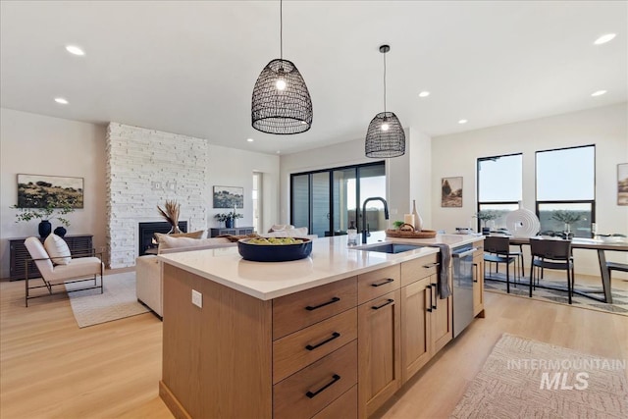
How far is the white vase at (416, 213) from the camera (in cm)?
293.6
